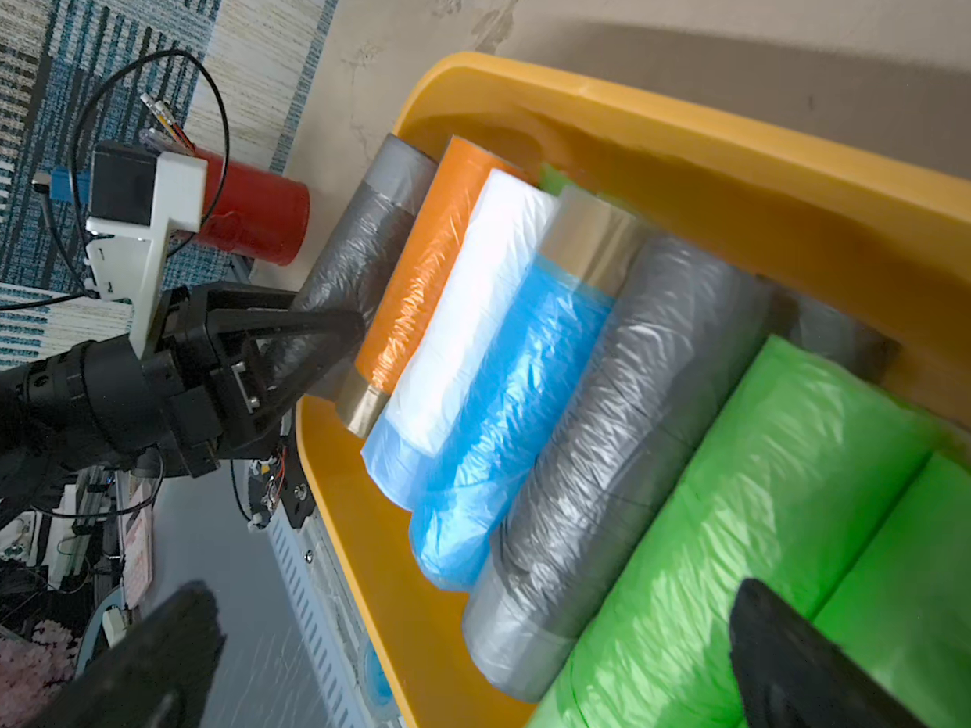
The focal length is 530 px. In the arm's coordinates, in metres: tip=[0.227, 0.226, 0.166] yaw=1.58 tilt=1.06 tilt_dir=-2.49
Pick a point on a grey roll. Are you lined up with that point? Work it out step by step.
Grey roll: at (690, 319)
Going straight down, the gripper lands at: (668, 572)
Gap right in the picture ≈ 0.016 m
Gap up in the picture ≈ 0.063 m
Picture right, in the arm's axes = (cos(yaw), sin(yaw)) = (cos(1.58), sin(1.58)) = (-0.009, 1.000)
Picture up, in the arm's axes = (-sin(yaw), cos(yaw)) = (-1.000, -0.009)
Move = gap right * picture right + gap up * picture up = 0.016 * (-0.009, 1.000) + 0.063 * (-1.000, -0.009) = (-0.063, 0.015) m
Target = tip + move = (0.227, 0.226) + (-0.063, 0.015) = (0.164, 0.241) m
Length of the move = sqrt((-0.063)^2 + 0.015^2) = 0.065 m
Lined up (within 0.02 m)? 0.065 >= 0.02, so no
